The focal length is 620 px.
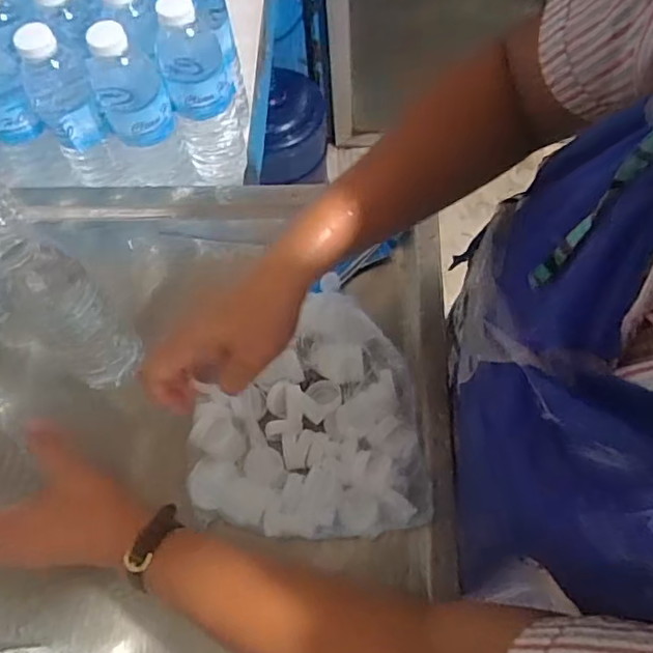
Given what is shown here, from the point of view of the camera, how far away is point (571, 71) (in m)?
0.350

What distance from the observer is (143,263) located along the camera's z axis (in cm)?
60.4

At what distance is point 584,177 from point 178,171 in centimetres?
47.1

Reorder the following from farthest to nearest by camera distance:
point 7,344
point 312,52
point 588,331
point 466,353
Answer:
point 312,52
point 7,344
point 466,353
point 588,331

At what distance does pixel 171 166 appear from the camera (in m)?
0.646

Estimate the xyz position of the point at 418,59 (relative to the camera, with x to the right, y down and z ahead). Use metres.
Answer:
(0.298, -0.868, 1.999)

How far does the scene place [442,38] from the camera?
2.020 meters

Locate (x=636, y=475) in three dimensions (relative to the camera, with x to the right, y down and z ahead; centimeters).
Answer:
(11.8, 5.7, 23.4)

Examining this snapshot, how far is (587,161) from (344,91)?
1380mm

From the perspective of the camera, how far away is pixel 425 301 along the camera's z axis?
569 millimetres

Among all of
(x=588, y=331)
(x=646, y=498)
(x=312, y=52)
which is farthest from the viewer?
(x=312, y=52)

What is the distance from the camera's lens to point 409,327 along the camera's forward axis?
0.565 metres

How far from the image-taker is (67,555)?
0.423 m

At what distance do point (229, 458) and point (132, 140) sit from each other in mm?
310

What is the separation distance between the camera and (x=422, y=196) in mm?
427

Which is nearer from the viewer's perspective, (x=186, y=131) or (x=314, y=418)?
(x=314, y=418)

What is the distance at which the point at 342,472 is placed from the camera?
1.614 feet

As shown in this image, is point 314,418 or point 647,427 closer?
point 647,427

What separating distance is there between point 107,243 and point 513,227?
417 millimetres

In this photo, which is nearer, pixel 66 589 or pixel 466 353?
pixel 466 353

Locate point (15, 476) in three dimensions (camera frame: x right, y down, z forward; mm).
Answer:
(-208, 100, 410)

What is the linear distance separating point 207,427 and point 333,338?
0.129m

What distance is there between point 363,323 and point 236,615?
0.255 meters
